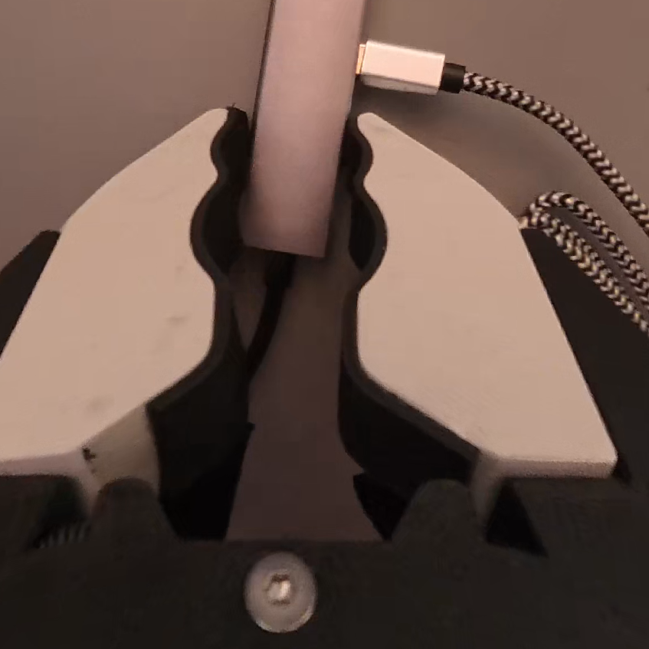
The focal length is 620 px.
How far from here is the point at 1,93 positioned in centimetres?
13.2

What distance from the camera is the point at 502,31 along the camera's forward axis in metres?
0.135

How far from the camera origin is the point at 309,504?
171mm

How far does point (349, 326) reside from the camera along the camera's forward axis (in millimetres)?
81

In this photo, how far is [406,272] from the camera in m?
0.088

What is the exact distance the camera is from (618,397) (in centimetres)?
7.5

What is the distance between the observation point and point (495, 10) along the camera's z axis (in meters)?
0.133
